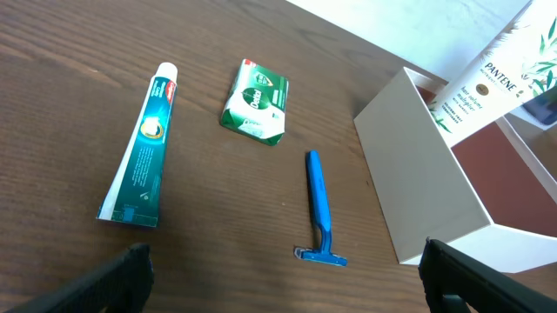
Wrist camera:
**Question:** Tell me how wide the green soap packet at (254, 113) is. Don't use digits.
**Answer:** five centimetres

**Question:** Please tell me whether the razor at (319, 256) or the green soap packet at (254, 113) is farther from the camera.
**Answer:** the green soap packet

